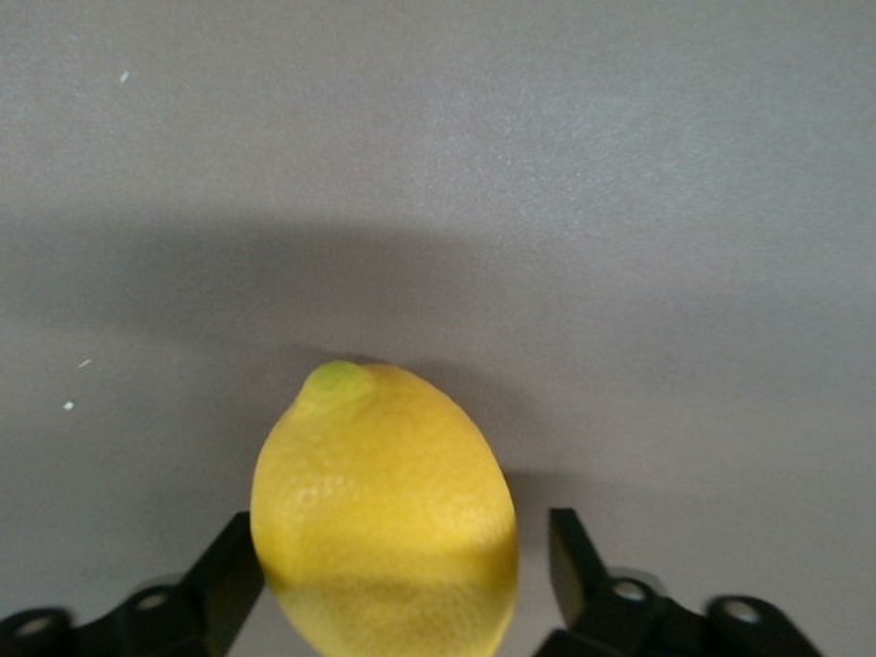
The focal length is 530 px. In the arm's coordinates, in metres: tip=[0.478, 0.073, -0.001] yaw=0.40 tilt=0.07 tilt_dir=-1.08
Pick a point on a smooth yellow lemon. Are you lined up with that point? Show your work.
Smooth yellow lemon: pixel (386, 511)
Spot straight below the gripper: (406, 523)
Error right in the picture: about -0.001 m
Error up in the picture: about 0.030 m
Picture right, in the arm's axes = (cos(yaw), sin(yaw)) = (cos(0.40), sin(0.40)) = (0.921, 0.389)
Picture up, in the arm's axes = (-sin(yaw), cos(yaw)) = (-0.389, 0.921)
Move = error right * picture right + error up * picture up = -0.001 * (0.921, 0.389) + 0.030 * (-0.389, 0.921) = (-0.013, 0.027) m
Target = tip + move = (0.478, 0.073) + (-0.013, 0.027) = (0.465, 0.100) m
Length of the move = sqrt((-0.013)^2 + 0.027^2) = 0.030 m
Lined up (within 0.02 m)? 0.030 >= 0.02, so no
